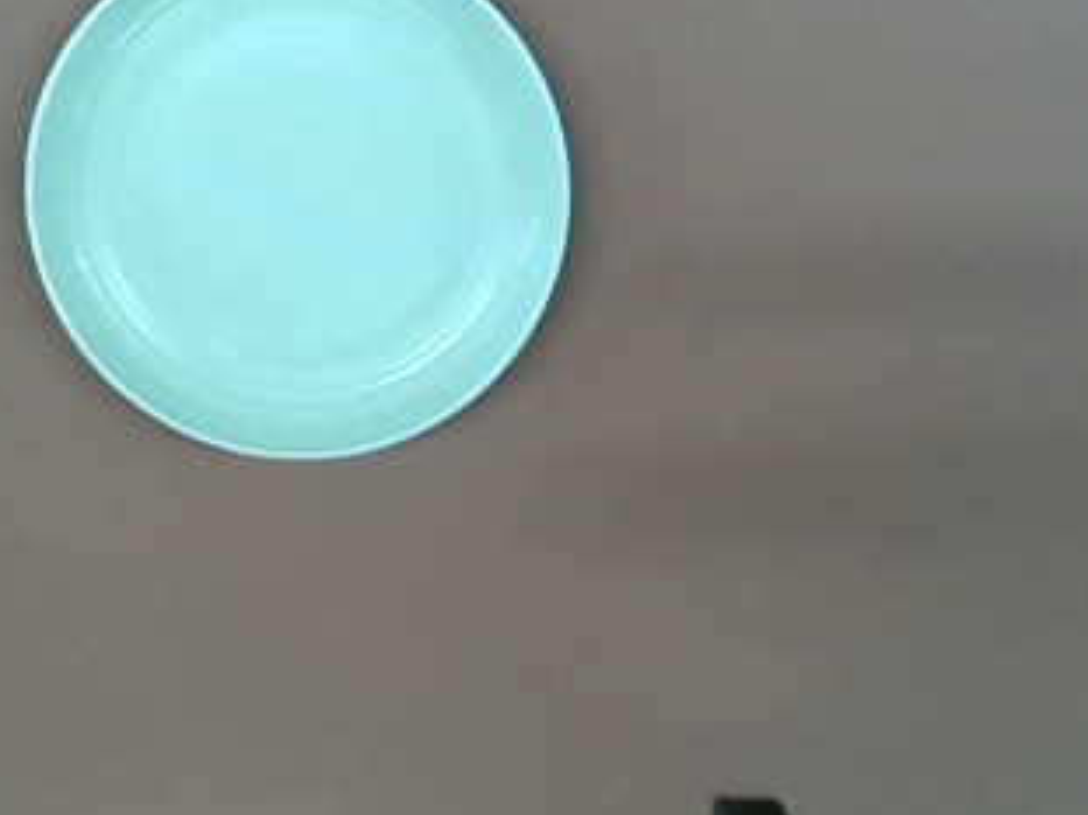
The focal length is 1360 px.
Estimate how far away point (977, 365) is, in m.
0.536
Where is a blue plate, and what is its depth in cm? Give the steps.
Position in the image: (302, 162)
Edge pixels: (26, 190), (568, 190)
Size in the image = 568 − 26 = 542 px
Actual size ≈ 19.8 cm
Depth = focal length × actual size ÷ size in the image = 1360 × 19.8 ÷ 542 = 49.7 cm
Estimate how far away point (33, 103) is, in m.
0.509
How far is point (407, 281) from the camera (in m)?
0.521
